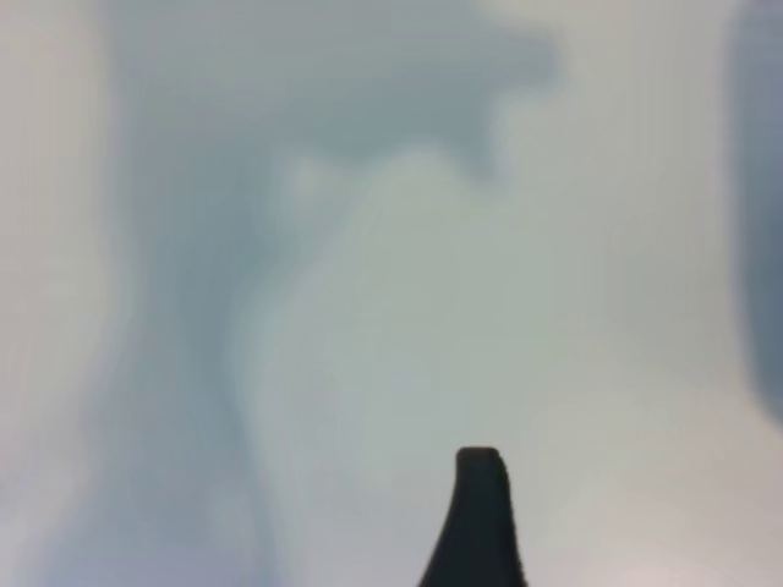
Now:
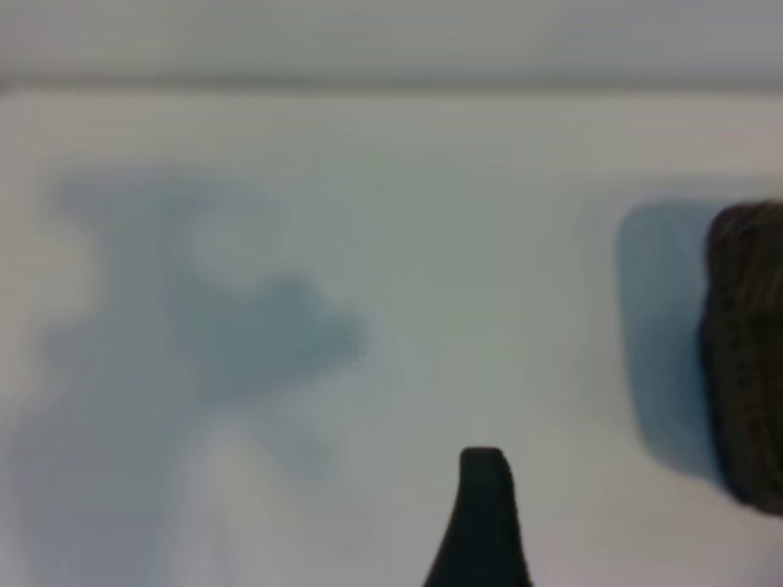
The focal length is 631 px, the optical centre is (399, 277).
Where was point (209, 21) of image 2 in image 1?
out of view
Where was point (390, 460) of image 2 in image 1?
[280, 498]
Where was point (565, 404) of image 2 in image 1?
[544, 398]
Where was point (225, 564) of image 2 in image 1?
out of view
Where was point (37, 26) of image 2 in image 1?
out of view
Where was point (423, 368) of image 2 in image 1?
[319, 360]
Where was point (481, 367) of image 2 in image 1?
[410, 351]
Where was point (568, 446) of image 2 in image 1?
[547, 462]
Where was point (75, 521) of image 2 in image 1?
out of view
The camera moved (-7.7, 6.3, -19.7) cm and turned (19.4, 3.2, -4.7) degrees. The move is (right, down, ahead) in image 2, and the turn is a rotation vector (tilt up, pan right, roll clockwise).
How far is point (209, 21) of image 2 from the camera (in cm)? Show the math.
In image 1: out of view, so can't triangulate
Depth ≈ 50.1 cm
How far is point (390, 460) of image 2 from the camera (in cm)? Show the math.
In image 1: (280, 498)
Lens distortion: small
Without the rotation = (280, 498) rotated by (-19.4, -3.2, 4.7) degrees = (182, 773)
Parallax in y = 773 - 460 = 313 px
Pixels from centre = 773 - 277 = 496 px
Depth = (focal length × move down - pixels from centre × move ahead) / parallax = (631 × 6.3 - 496 × (-19.7)) / 313 = (3975.3 - (-9771.2)) / 313 = 13746.5 / 313 = 43.9 cm
